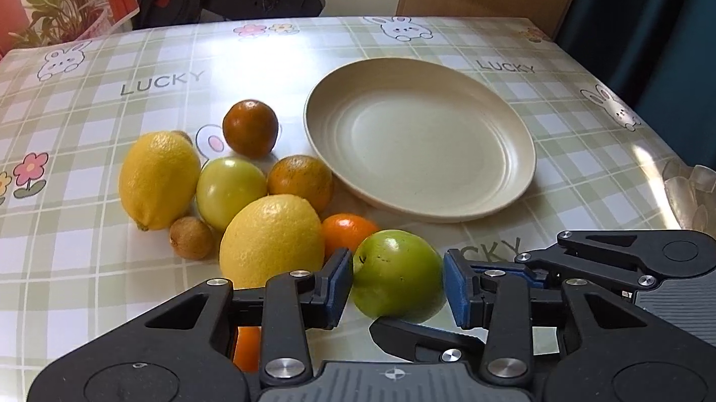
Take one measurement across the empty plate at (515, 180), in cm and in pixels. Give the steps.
Real size: about 19.1 cm
Edge pixels: (304, 108), (535, 169)
Size in pixels = sqrt((535 - 304)^2 + (169 - 108)^2) = 239 px
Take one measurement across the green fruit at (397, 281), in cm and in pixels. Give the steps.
Real size: about 3.6 cm
Edge pixels: (395, 317), (401, 230)
Size in pixels = sqrt((401 - 395)^2 + (317 - 230)^2) = 87 px
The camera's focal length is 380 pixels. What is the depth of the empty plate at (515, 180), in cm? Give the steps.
Distance = focal length * real size / size in pixels = 380 * 19.1 / 239 = 30.4 cm
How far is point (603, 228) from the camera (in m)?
0.29
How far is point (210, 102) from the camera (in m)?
0.31
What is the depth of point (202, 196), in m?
0.20
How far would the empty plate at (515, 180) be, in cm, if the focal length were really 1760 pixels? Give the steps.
Distance = focal length * real size / size in pixels = 1760 * 19.1 / 239 = 140.7 cm
